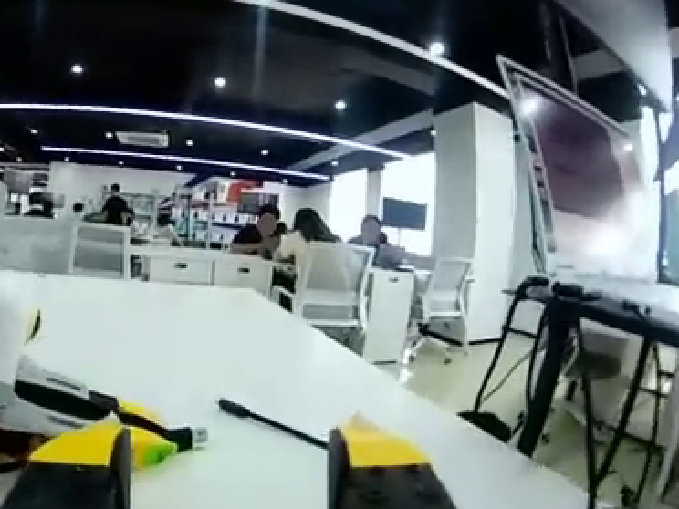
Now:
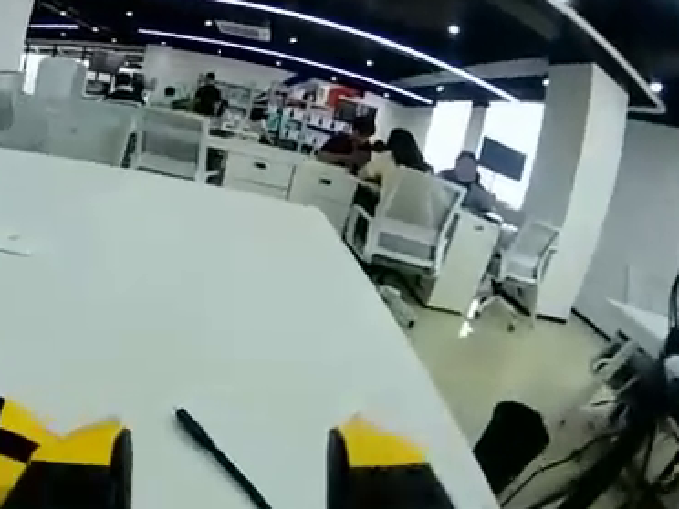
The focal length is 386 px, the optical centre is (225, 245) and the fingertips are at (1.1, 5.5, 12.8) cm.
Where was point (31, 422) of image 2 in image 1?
[140, 410]
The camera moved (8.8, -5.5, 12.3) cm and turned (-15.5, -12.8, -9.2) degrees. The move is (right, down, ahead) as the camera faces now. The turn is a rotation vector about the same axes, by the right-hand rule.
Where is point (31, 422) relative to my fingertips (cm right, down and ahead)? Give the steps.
Same point in image 1: (140, 410)
Lens distortion: too large to triangulate
Depth by eye ≈ 16.9 cm
Right of the camera ≈ -10.2 cm
Down from the camera ≈ 9.3 cm
From the fingertips = (right, down, depth) − fingertips = (-10.2, 9.3, 16.9) − (1.1, 5.5, 12.8) = (-11.3, 3.8, 4.1) cm
Between the fingers? no
